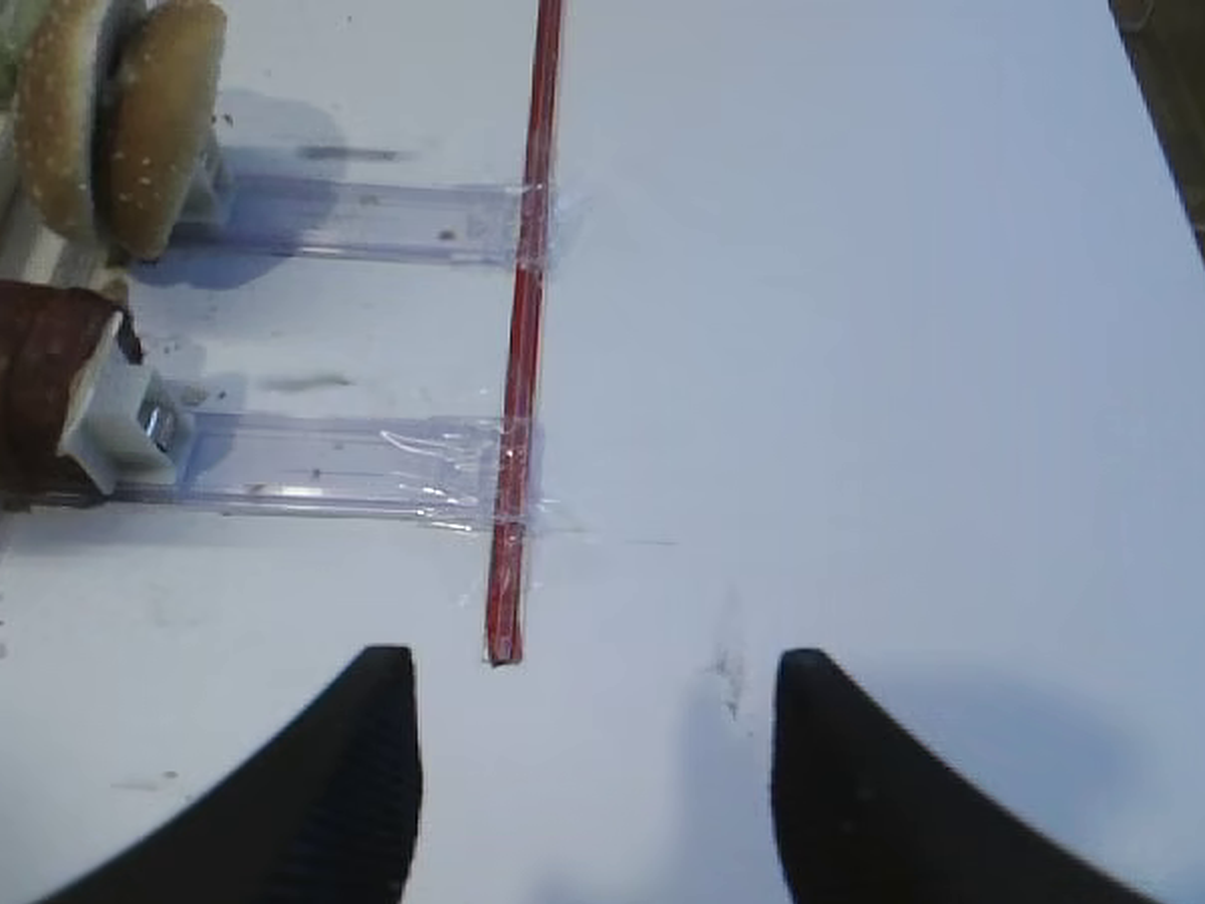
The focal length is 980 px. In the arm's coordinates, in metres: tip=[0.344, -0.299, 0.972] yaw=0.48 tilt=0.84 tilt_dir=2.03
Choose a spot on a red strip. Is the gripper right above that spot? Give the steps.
Red strip: pixel (505, 587)
Going straight down, the gripper lands at: (576, 851)
Error right in the picture ≈ -0.023 m
Error up in the picture ≈ 0.077 m
Picture right, in the arm's axes = (cos(yaw), sin(yaw)) = (cos(0.48), sin(0.48)) = (0.887, 0.462)
Picture up, in the arm's axes = (-sin(yaw), cos(yaw)) = (-0.462, 0.887)
Move = error right * picture right + error up * picture up = -0.023 * (0.887, 0.462) + 0.077 * (-0.462, 0.887) = (-0.056, 0.058) m
Target = tip + move = (0.344, -0.299) + (-0.056, 0.058) = (0.288, -0.241) m
Length of the move = sqrt((-0.056)^2 + 0.058^2) = 0.081 m
Lined up (within 0.02 m)? 0.081 >= 0.02, so no
